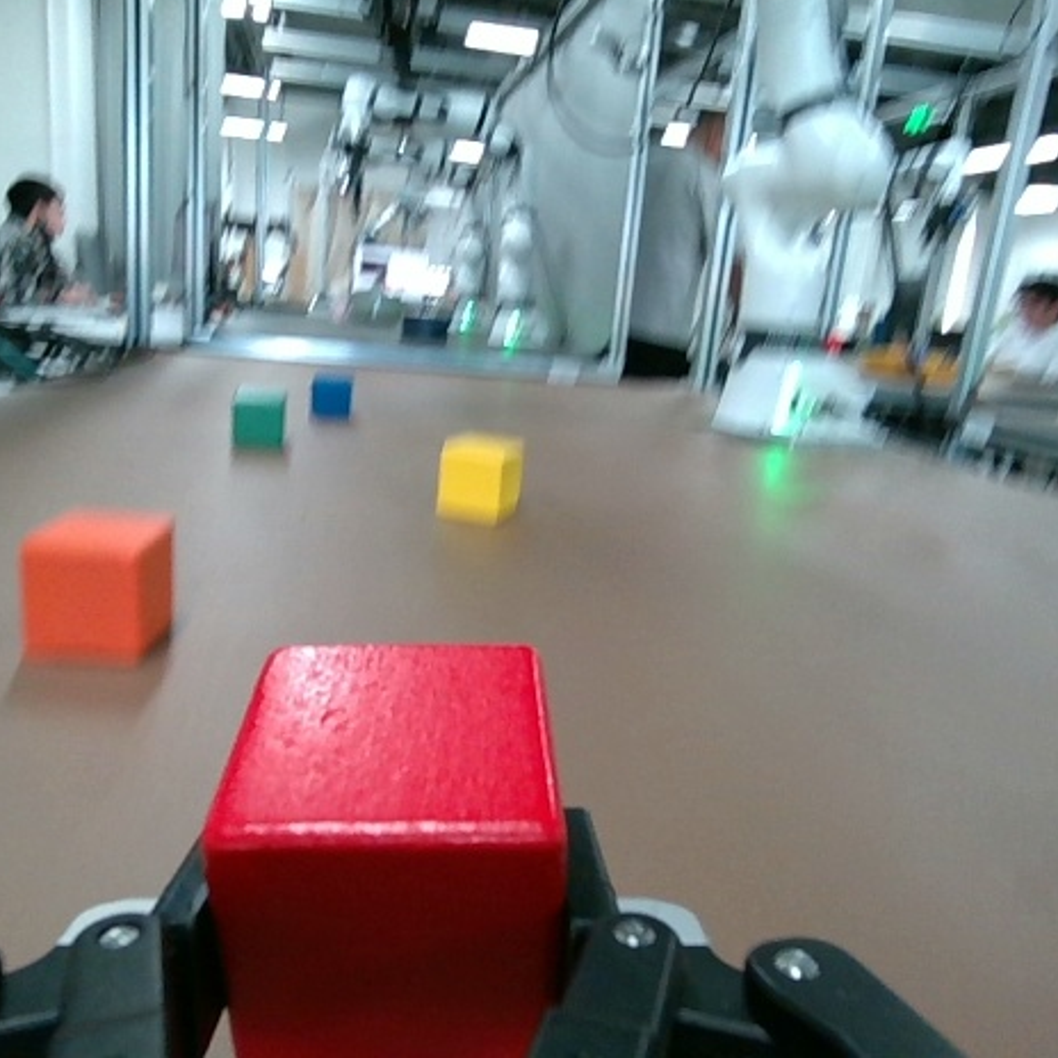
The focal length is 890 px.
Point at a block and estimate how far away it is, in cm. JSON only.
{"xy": [388, 851], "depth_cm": 11.8}
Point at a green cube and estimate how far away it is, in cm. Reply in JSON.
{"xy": [256, 402], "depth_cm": 84.7}
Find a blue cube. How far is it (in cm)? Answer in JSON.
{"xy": [334, 386], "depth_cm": 107.1}
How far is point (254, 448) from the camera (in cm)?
85.3
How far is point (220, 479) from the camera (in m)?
0.712
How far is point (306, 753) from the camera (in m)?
0.131
